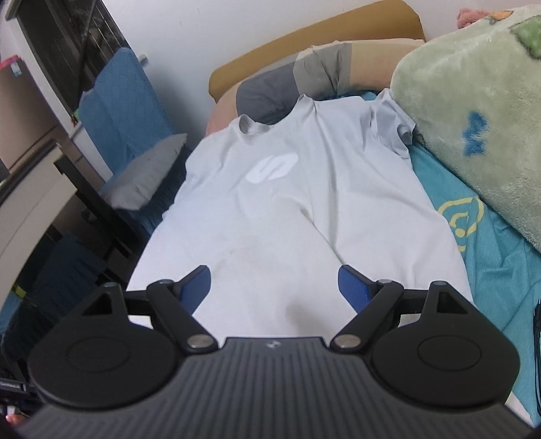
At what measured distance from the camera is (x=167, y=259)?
0.382 meters

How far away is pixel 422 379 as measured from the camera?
0.039 metres

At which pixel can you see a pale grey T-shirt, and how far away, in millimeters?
(291, 203), 337 millimeters

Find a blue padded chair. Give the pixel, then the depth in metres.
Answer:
(118, 101), 0.942 metres

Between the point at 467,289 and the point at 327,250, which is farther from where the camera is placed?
the point at 327,250

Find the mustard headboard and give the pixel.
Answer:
(304, 44)

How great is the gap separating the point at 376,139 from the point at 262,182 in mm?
194

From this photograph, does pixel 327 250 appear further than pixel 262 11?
No

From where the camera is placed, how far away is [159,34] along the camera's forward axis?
86.0 cm

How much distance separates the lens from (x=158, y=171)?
830 mm

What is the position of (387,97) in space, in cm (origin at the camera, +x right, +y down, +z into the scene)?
(16.0, -16.1, 30.7)

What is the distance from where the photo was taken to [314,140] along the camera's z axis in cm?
41.3

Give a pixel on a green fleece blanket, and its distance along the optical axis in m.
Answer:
(473, 101), 0.181 m

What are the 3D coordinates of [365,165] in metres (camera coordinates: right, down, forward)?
(0.116, -0.058, 0.307)

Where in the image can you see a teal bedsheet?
(490,257)

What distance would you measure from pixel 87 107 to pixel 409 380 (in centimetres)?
171.0

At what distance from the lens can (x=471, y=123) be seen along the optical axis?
193mm

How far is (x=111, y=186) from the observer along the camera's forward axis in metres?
0.886

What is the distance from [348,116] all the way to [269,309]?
1.096 feet

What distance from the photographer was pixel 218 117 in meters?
0.638

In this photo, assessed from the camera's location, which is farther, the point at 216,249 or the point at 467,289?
the point at 216,249

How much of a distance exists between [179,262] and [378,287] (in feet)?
1.086
